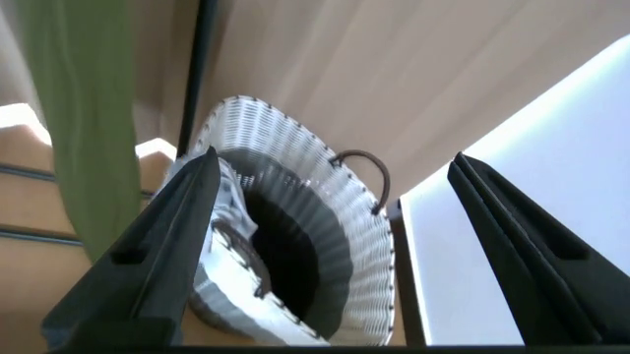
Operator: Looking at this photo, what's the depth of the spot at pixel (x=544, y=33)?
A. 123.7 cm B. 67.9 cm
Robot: B
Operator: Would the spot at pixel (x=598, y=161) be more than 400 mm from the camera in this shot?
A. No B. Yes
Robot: B
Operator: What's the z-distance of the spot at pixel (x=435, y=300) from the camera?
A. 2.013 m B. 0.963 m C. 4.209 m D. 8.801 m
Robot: B
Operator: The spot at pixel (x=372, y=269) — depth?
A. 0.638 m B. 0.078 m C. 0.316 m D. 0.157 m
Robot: A
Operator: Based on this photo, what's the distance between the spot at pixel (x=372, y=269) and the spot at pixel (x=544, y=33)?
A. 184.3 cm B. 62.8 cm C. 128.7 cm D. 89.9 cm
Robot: B
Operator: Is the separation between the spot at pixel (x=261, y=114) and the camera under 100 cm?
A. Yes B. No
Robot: A
